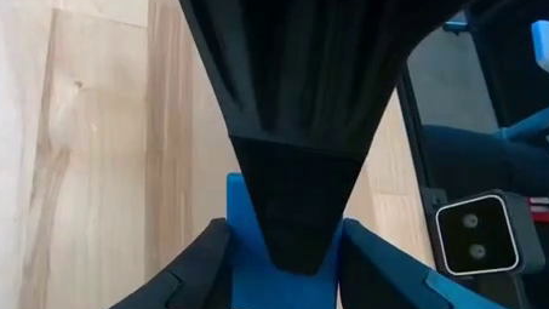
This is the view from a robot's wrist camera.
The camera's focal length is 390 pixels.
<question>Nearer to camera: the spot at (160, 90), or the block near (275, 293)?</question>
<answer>The block near (275, 293) is closer.</answer>
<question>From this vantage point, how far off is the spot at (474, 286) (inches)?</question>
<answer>The depth is 9.3 in.</answer>
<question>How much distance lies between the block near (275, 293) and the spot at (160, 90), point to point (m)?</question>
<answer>It comes to 0.141 m.</answer>
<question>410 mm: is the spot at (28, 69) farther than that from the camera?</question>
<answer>No</answer>
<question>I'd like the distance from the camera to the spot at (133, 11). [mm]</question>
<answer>That's 218 mm.</answer>
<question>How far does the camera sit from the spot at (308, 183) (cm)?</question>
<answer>7.8 cm from the camera.</answer>
